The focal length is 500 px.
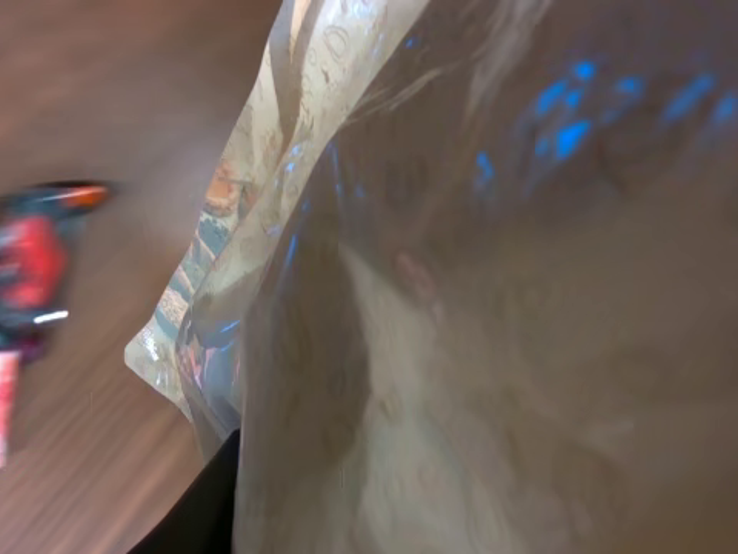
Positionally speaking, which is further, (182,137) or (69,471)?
(182,137)

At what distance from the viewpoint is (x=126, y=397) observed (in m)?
0.37

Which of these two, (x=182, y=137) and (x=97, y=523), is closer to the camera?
(x=97, y=523)

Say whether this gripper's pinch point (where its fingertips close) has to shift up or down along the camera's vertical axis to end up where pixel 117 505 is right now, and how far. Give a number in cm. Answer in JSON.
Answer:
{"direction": "down", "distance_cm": 13.3}

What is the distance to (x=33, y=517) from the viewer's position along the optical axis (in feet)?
1.04

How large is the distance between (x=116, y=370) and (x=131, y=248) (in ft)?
0.32

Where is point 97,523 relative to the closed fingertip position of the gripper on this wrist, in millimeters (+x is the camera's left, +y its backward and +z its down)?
(186, -245, 142)

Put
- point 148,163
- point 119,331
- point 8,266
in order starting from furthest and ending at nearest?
1. point 148,163
2. point 119,331
3. point 8,266

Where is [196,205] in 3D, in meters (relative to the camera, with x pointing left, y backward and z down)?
(0.152, -0.430, -0.063)

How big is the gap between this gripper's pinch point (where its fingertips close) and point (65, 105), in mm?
402

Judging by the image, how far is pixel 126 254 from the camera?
1.264 ft

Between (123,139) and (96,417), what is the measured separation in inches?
8.76

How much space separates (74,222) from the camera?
0.36 metres

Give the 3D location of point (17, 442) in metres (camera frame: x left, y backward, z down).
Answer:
(0.237, -0.319, 0.112)

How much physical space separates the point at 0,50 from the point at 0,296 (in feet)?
0.61

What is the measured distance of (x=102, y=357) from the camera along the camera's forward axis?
14.22 inches

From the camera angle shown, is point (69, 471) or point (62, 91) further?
point (62, 91)

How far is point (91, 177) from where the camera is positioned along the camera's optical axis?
379 millimetres

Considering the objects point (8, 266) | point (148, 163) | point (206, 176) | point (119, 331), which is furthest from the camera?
point (206, 176)

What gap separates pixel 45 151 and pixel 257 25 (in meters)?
0.26

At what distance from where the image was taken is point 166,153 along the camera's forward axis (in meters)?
0.42

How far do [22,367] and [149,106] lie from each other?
0.23 metres

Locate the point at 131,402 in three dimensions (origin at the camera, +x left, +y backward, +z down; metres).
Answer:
(0.182, -0.369, 0.096)

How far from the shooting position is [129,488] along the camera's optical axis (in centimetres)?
35.8

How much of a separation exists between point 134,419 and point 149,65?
0.986 ft

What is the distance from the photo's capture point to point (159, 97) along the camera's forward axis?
42.6cm
